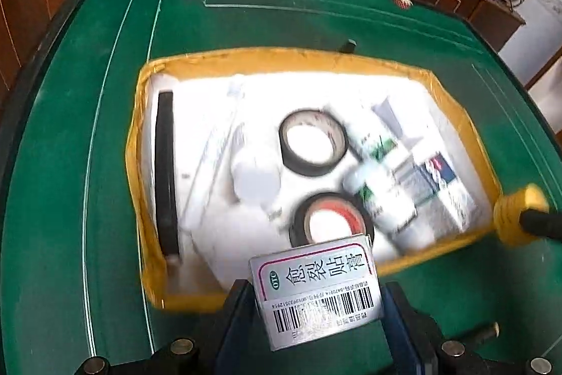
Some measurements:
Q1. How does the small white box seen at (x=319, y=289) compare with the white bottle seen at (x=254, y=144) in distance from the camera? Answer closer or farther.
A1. Closer.

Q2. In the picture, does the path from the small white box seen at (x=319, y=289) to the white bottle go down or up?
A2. Up.

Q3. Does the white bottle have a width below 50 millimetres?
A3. Yes.

